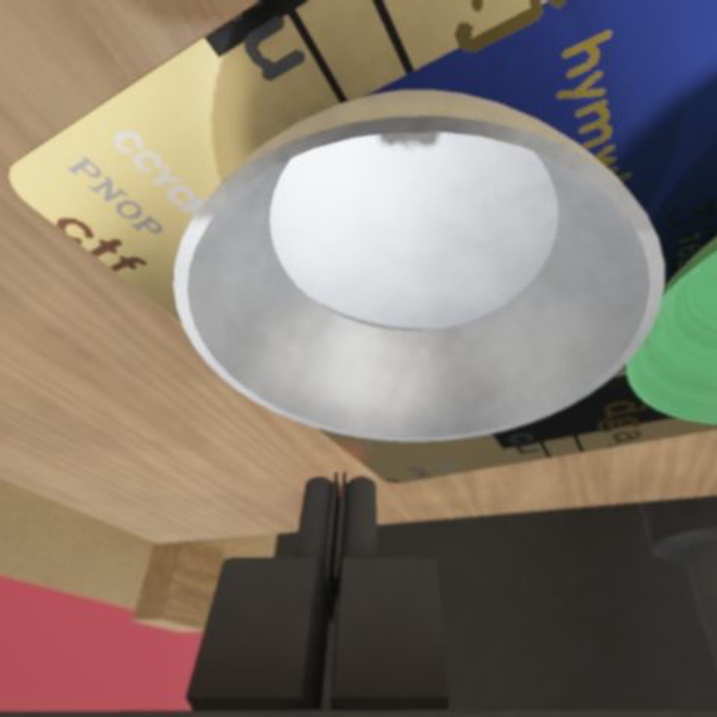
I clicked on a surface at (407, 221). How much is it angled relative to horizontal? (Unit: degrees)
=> 0 degrees.
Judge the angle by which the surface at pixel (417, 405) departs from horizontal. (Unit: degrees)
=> 72 degrees.
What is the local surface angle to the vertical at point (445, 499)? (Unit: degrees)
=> 90 degrees.
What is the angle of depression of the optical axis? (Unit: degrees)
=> 36 degrees.
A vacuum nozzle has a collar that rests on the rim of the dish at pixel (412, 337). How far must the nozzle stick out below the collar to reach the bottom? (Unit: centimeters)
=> 4.0 centimeters.
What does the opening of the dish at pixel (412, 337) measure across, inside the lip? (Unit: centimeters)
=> 12.3 centimeters.
